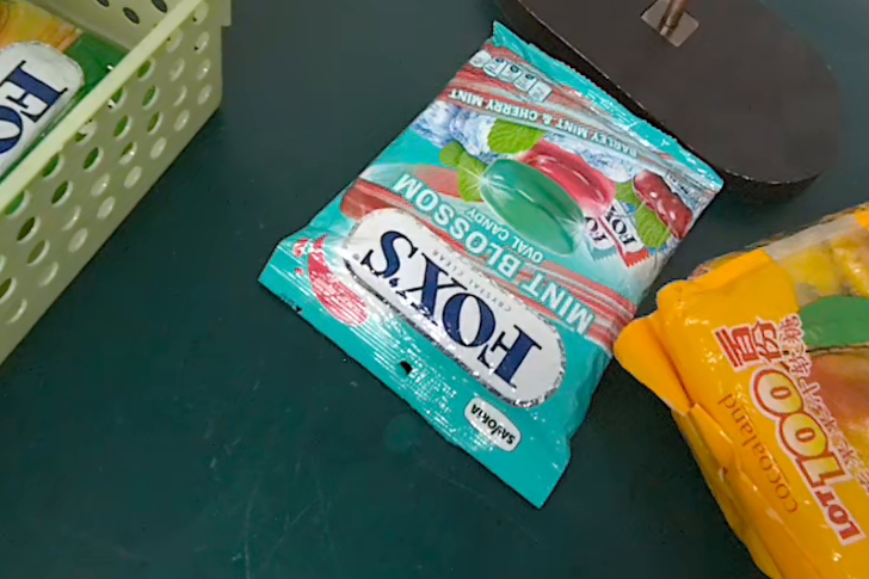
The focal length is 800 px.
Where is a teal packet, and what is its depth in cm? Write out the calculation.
Location: (474, 271)
Edges: (382, 154), (617, 332)
Size in the image = √((617 − 382)² + (332 − 154)²) = 295 px
Actual size ≈ 12.5 cm
Distance = focal length × actual size / size in the image = 800 × 12.5 / 295 = 33.9 cm
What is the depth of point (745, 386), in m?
0.305
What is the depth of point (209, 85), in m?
0.336
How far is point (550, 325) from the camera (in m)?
0.334
